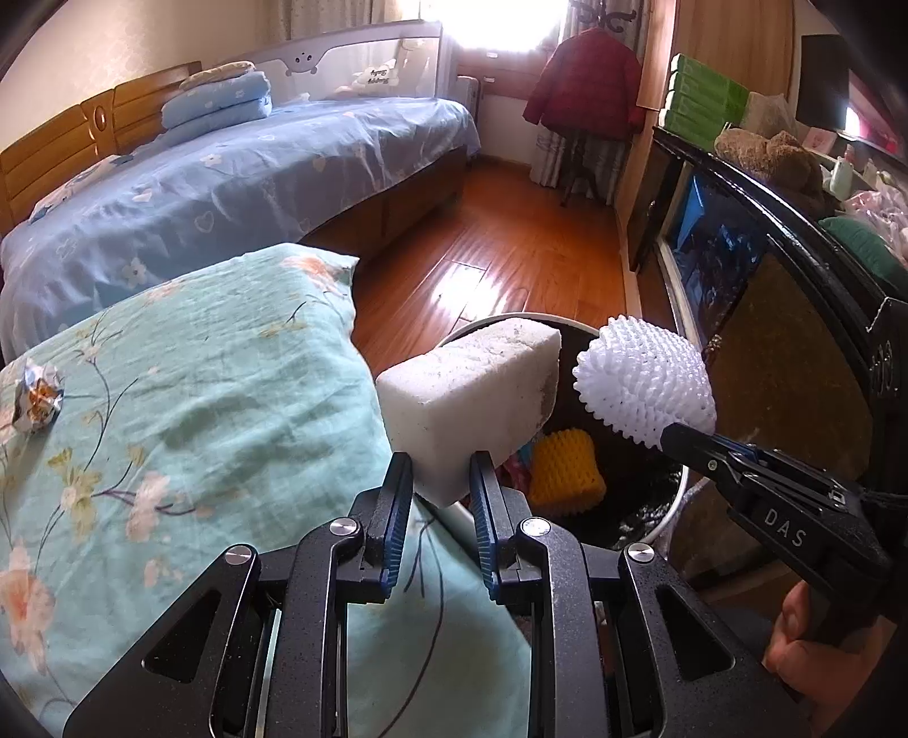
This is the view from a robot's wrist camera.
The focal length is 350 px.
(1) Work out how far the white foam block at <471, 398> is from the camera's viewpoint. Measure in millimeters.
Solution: 106 millimeters
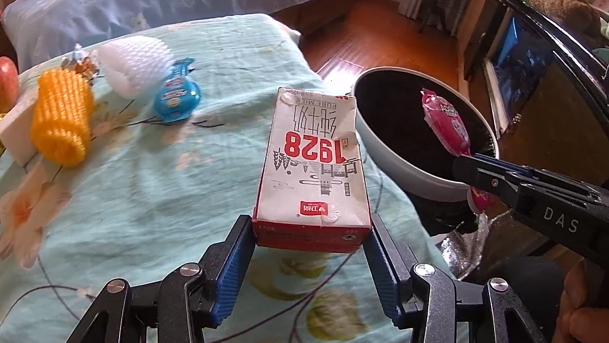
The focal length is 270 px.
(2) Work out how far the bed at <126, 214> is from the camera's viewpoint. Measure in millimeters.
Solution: 144 millimeters
